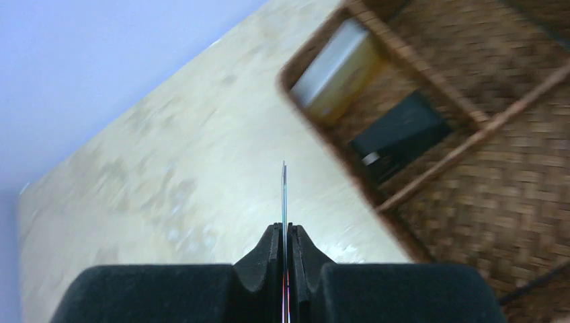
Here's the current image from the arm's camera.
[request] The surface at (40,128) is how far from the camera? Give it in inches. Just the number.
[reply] 20.4
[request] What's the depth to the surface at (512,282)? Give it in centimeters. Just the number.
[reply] 22.9
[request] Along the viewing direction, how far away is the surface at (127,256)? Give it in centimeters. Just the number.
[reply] 47.1
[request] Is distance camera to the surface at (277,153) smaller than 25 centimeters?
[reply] No
